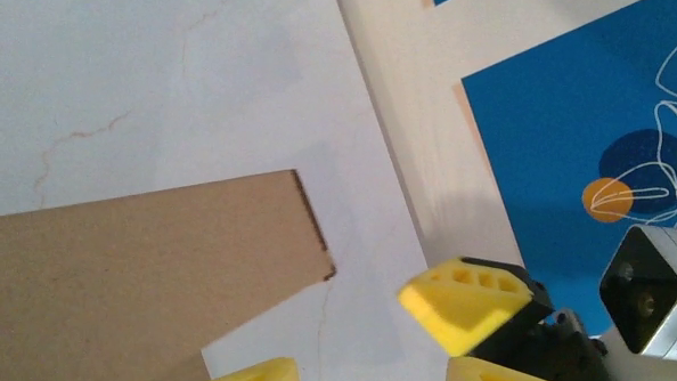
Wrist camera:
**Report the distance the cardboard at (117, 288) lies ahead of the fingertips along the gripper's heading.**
1 in

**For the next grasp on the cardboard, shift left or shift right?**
left

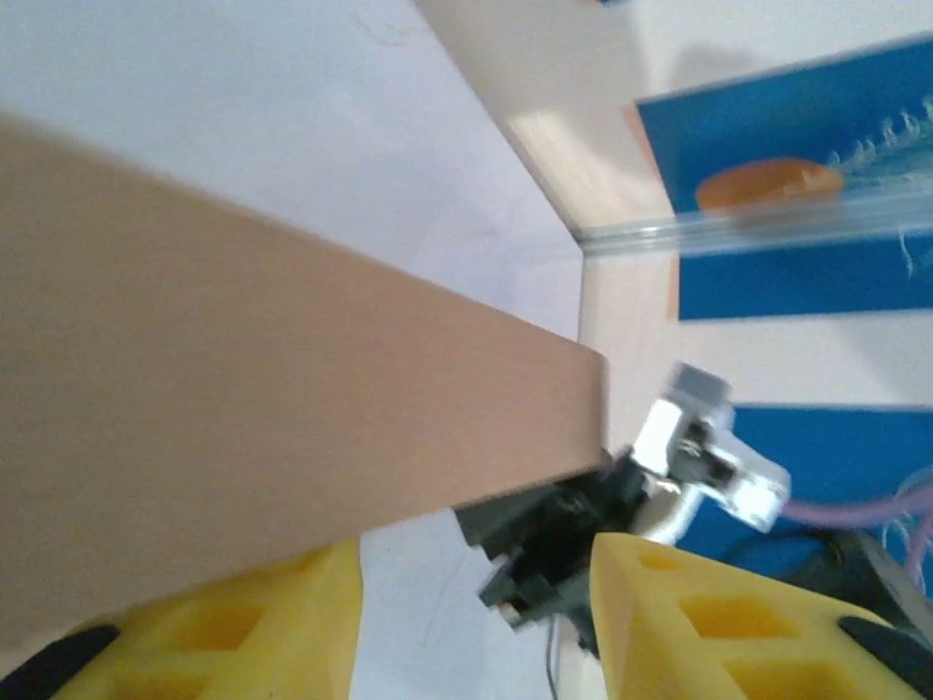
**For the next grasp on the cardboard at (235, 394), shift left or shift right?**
left

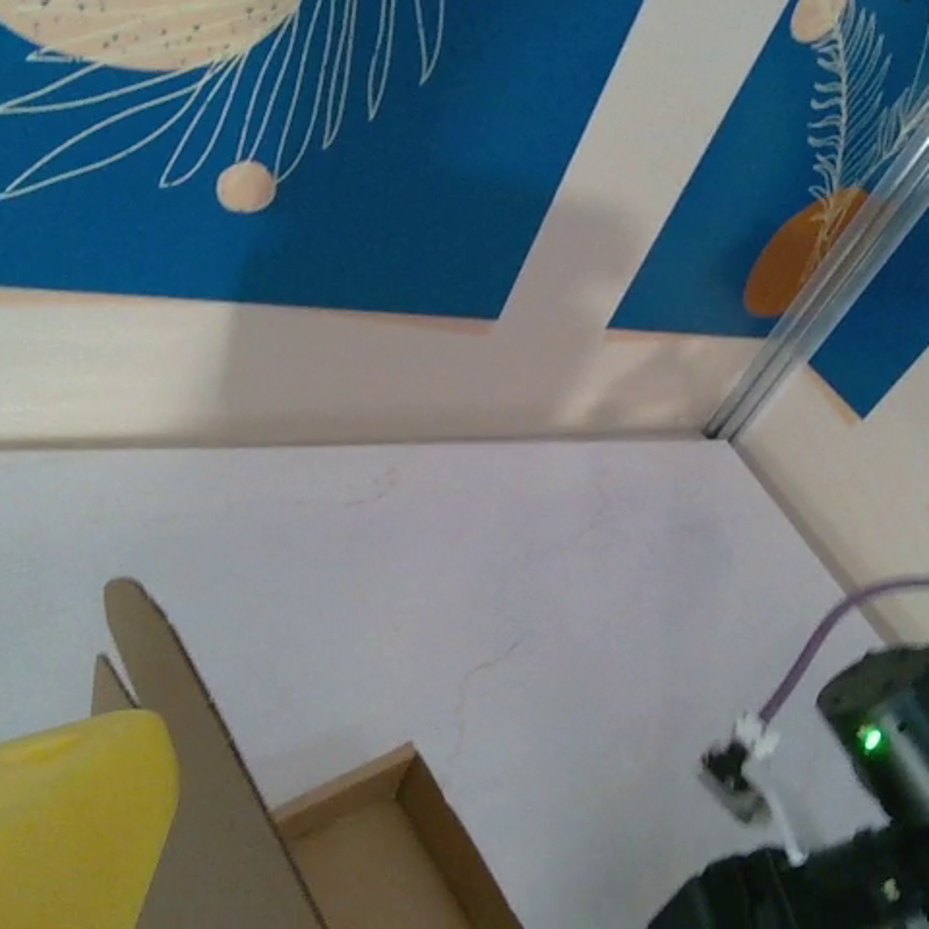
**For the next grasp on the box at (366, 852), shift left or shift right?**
left

